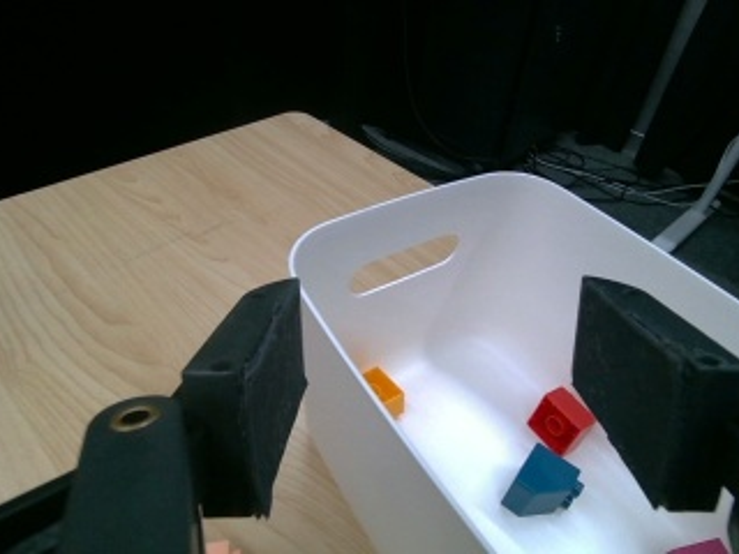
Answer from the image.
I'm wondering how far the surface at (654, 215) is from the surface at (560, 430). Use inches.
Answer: 66.1 inches.
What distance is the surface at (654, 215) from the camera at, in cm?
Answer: 170.4 centimetres.
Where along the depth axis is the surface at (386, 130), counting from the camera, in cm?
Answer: 168.9 centimetres.
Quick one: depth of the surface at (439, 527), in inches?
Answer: 6.6 inches.
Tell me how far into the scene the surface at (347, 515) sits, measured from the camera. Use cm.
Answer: 29.2 centimetres.
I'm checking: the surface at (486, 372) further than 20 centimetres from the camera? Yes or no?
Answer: Yes.
